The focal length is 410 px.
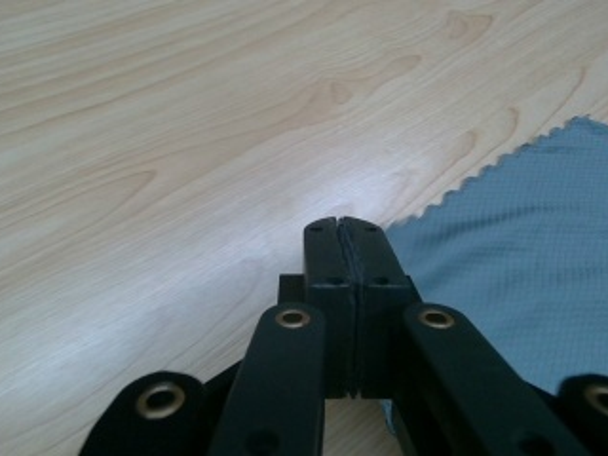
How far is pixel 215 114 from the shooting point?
0.672ft

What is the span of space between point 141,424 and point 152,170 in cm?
15.1

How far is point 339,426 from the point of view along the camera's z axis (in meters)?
0.150

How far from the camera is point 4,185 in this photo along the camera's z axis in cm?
17.5

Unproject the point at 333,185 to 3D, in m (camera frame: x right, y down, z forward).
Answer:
(0.014, -0.020, 0.194)

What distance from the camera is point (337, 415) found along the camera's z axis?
0.151 m

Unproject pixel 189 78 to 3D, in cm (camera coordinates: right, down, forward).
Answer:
(-6.0, -7.8, 21.3)

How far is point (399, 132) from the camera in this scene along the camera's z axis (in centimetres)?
21.3

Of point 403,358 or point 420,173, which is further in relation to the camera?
point 420,173

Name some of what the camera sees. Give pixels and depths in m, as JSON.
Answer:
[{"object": "cloth", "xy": [561, 247], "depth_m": 0.193}]

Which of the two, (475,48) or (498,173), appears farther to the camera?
(475,48)

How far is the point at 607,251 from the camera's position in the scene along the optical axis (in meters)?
0.194

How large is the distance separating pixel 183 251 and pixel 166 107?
79 millimetres

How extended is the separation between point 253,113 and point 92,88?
8.2 cm

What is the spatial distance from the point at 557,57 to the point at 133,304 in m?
0.276

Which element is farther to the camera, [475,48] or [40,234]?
[475,48]

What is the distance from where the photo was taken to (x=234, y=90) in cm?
21.3

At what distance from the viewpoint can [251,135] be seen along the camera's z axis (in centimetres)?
20.2
